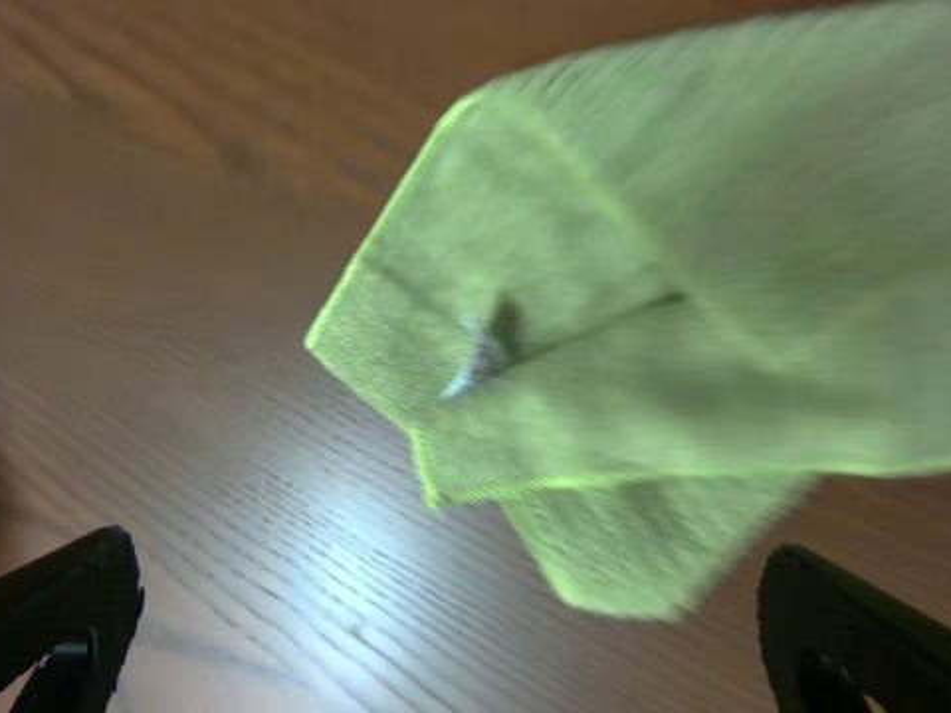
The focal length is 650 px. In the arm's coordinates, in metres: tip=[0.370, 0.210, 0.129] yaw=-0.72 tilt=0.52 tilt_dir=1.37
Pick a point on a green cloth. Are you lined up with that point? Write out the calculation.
Green cloth: pixel (757, 206)
Going straight down, the gripper lands at: (553, 462)
Gap right in the image ≈ 0.067 m
Gap up in the image ≈ 0.086 m
Image right, in the arm's axes = (cos(yaw), sin(yaw)) = (cos(-0.72), sin(-0.72)) = (0.752, -0.659)
Image up, in the arm's axes = (-sin(yaw), cos(yaw)) = (0.659, 0.752)
Move = gap right × image right + gap up × image up = 0.067 × (0.752, -0.659) + 0.086 × (0.659, 0.752) = (0.107, 0.021) m
New position = tip + move = (0.370, 0.210) + (0.107, 0.021) = (0.477, 0.231) m
Length of the move = √(0.107² + 0.021²) = 0.109 m
Lined up (within 0.02 m)? 0.109 ≥ 0.02, so no
